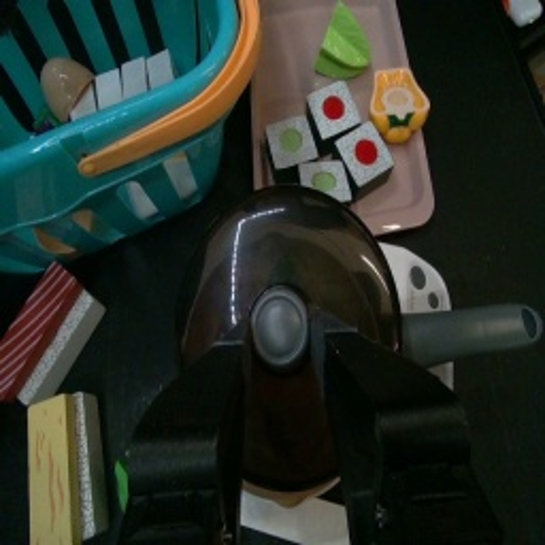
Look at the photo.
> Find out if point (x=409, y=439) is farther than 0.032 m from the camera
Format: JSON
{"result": true}
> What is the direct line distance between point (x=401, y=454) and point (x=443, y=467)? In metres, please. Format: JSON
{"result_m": 0.010}
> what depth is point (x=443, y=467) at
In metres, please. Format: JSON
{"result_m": 0.071}
